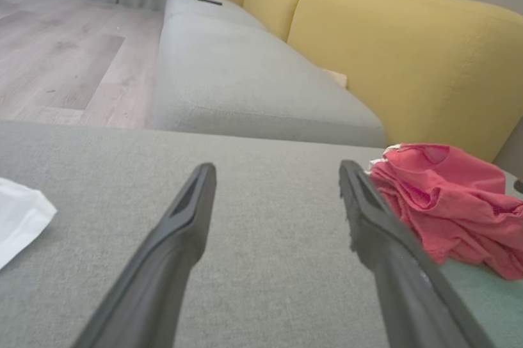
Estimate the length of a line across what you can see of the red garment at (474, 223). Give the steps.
True span ≈ 17.0 cm
Opposite edges: (410, 144), (519, 278)
Apparent span = √((519 - 410)² + (278 - 144)²) = 173 px
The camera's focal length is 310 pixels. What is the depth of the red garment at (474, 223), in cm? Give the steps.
Distance from the camera = focal length · true span / apparent span = 310 · 17.0 / 173 = 30.5 cm
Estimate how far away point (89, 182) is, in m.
0.291
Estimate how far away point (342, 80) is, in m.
1.097
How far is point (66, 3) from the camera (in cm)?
267.7
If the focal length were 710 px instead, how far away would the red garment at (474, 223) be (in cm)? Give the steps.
Distance from the camera = focal length · true span / apparent span = 710 · 17.0 / 173 = 69.8 cm
